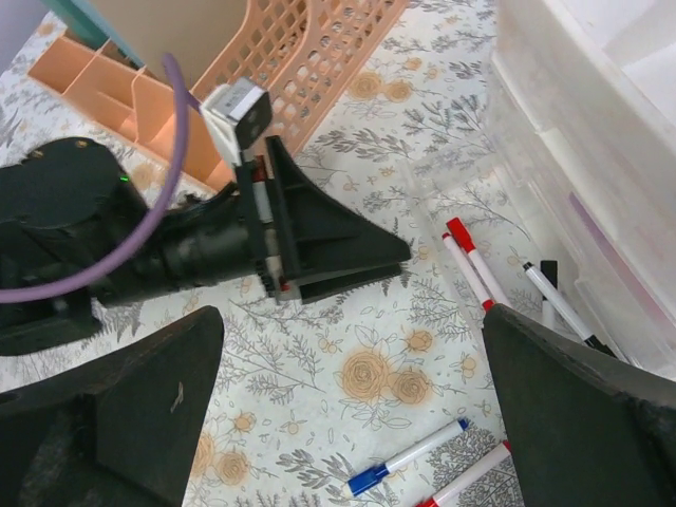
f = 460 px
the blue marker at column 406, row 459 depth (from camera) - 355 millimetres
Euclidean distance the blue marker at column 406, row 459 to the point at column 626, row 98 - 292 millimetres
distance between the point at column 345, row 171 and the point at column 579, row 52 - 297 millimetres
